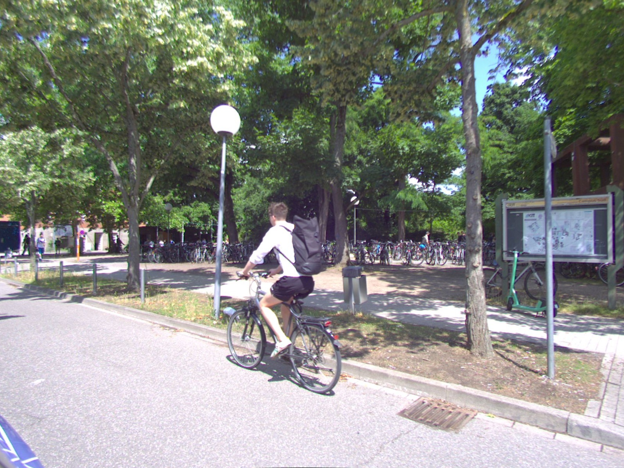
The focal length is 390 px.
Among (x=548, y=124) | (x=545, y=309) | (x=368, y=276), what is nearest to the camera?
(x=548, y=124)

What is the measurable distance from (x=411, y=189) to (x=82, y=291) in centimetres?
2391

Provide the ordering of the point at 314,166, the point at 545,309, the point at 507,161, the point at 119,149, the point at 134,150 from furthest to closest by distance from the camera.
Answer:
1. the point at 507,161
2. the point at 314,166
3. the point at 119,149
4. the point at 134,150
5. the point at 545,309

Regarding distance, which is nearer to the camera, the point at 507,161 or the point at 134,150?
the point at 134,150

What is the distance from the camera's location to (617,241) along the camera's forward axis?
276 inches

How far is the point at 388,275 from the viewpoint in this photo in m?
14.5

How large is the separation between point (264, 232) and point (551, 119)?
40.6m

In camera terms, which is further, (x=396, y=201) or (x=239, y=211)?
(x=239, y=211)

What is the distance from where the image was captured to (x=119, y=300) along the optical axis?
967 cm

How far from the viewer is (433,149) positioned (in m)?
12.2

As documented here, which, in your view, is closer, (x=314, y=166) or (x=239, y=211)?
(x=314, y=166)

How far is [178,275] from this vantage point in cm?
1627

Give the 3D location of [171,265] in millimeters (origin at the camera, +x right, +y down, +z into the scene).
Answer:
(-8005, 1757, 21948)

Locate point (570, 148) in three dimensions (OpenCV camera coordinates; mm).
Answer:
(9050, -2911, 13727)

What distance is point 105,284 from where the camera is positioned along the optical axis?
13167 millimetres

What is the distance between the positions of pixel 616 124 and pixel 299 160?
30.7ft

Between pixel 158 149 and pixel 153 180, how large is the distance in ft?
4.41

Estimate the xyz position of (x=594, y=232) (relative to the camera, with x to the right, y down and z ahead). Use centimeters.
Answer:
(528, -3, 735)

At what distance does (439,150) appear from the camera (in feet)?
41.1

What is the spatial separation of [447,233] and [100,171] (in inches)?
1256

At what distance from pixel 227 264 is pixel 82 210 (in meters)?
22.4

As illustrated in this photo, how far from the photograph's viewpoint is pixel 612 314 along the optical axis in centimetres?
700

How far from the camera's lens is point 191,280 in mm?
14070
